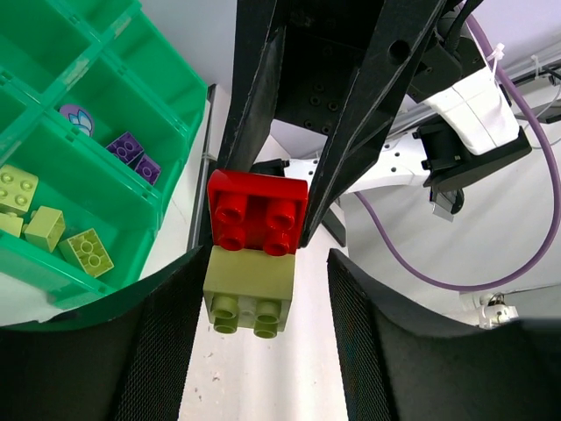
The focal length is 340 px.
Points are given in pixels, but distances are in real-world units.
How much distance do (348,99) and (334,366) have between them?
0.752 metres

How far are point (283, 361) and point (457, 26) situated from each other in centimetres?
56.7

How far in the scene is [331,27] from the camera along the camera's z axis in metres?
0.144

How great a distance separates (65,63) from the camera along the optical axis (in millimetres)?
372

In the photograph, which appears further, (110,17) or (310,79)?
(110,17)

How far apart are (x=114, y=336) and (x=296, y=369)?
0.638m

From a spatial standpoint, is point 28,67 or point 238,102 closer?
point 238,102

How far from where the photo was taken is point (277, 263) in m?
0.125

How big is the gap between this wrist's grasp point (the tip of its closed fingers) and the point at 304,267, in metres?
0.650

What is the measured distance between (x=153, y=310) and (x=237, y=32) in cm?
10.1

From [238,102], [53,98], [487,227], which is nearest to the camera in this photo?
[238,102]

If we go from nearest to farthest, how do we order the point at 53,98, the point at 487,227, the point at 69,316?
the point at 69,316 < the point at 53,98 < the point at 487,227

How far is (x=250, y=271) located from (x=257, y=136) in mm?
64

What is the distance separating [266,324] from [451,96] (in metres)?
0.307

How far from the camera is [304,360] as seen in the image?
2.205ft

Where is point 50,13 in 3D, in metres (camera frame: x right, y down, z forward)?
(-0.226, -0.196, 0.335)

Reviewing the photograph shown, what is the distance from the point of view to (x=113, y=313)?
0.257ft

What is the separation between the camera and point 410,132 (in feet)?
1.521

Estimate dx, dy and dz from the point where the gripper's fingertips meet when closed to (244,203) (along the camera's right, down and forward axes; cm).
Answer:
(-0.5, -2.1, -3.6)

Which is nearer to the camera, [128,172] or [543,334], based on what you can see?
[543,334]

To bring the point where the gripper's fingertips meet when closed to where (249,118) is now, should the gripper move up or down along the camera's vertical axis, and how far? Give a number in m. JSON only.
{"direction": "up", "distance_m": 0.054}

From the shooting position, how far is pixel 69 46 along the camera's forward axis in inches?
14.05

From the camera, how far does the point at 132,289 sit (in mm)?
96

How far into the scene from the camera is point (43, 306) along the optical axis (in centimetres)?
32.1

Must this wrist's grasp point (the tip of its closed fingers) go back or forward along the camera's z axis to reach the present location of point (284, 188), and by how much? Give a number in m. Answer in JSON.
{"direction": "back", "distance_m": 0.037}

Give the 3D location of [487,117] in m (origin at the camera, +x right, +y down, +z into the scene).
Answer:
(0.221, -0.101, 0.361)

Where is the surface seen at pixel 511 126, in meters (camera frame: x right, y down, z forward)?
(0.258, -0.095, 0.377)
